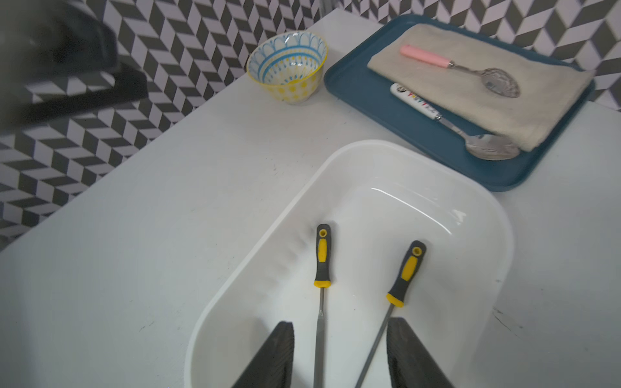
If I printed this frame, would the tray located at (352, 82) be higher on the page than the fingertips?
Yes.

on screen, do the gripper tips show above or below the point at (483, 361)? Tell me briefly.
The gripper tips appear above the point at (483, 361) in the photo.

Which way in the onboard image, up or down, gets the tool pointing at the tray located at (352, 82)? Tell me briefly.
Up, in its own frame.

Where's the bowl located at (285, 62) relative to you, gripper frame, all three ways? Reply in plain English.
To get to the bowl located at (285, 62): 6.9 cm to the left, 11.9 cm up and 37.2 cm forward.

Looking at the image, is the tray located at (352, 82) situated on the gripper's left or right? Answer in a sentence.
Pretty sure it's right.

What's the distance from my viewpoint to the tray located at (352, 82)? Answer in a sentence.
Its depth is about 33.8 cm.

